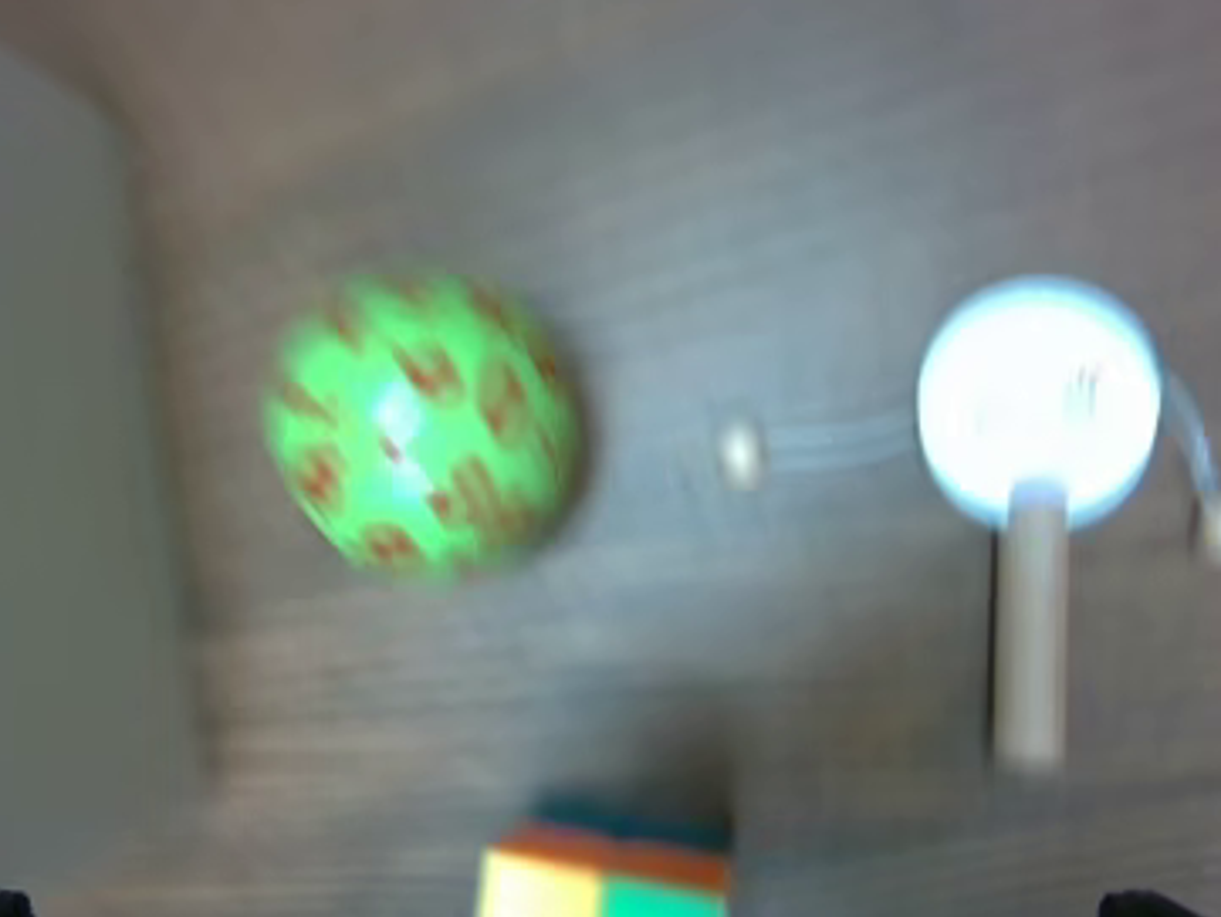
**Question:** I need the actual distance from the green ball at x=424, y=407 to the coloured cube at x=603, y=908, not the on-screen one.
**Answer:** About 105 millimeters, straight-line.

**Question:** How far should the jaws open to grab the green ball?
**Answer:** Best guess: 65 millimeters.

